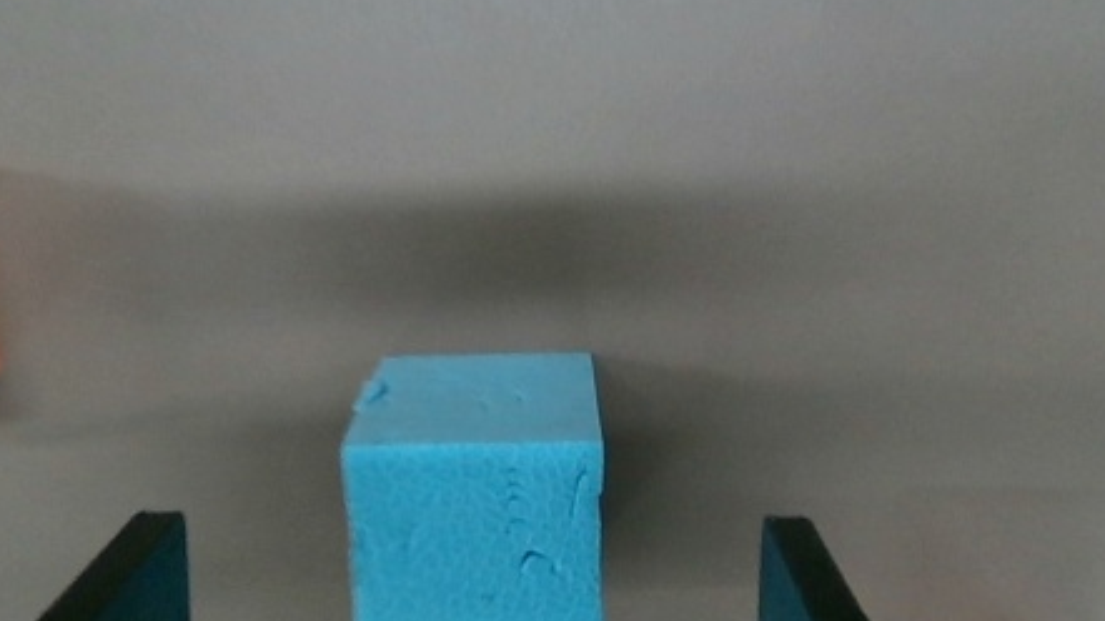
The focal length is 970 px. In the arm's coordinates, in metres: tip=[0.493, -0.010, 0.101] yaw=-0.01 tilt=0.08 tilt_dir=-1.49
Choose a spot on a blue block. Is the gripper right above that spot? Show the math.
Blue block: at (472, 454)
Spot straight below the gripper: (499, 325)
Error right in the picture ≈ -0.004 m
Error up in the picture ≈ -0.009 m
Picture right, in the arm's axes = (cos(yaw), sin(yaw)) = (cos(-0.01), sin(-0.01)) = (1.000, -0.010)
Picture up, in the arm's axes = (-sin(yaw), cos(yaw)) = (0.010, 1.000)
Move = error right × picture right + error up × picture up = -0.004 × (1.000, -0.010) + (-0.009) × (0.010, 1.000) = (-0.004, -0.009) m
New position = tip + move = (0.493, -0.010) + (-0.004, -0.009) = (0.489, -0.019) m
Distance to move = √((-0.004)² + (-0.009)²) = 0.010 m
Lined up (within 0.02 m)? 0.010 < 0.02, so yes
